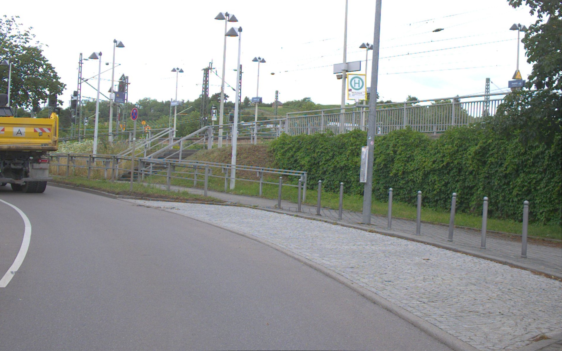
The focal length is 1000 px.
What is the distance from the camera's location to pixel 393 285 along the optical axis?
12158 mm

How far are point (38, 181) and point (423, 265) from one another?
2136 centimetres

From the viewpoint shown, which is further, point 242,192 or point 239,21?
point 239,21

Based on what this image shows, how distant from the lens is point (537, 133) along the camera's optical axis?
84.4ft

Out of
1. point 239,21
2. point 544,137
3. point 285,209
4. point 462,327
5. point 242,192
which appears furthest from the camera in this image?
point 239,21

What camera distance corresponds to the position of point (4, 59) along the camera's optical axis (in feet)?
197

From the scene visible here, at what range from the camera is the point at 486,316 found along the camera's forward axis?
965 cm

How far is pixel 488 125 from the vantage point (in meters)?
31.6

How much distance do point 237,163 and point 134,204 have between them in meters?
11.4

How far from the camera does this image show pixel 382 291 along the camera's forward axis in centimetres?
1140

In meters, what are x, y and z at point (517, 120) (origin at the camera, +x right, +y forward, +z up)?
(6.10, 25.72, 1.31)

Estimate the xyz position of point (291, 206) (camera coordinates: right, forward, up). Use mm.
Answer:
(350, 29080, -995)

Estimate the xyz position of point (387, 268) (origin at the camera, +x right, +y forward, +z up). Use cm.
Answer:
(150, 1396, -133)

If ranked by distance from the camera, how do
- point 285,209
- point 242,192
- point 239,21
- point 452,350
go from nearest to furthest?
point 452,350
point 285,209
point 242,192
point 239,21

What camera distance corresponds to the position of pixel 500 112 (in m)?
31.2

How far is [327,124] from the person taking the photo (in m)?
38.6

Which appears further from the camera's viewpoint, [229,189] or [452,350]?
[229,189]

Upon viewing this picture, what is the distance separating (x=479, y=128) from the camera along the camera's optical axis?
103 ft

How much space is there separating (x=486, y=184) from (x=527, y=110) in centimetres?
508

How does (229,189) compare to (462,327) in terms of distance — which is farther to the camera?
(229,189)

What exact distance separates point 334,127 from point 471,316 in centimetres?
2853

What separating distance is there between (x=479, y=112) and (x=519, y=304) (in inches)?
855

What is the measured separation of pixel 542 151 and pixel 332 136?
10261 mm
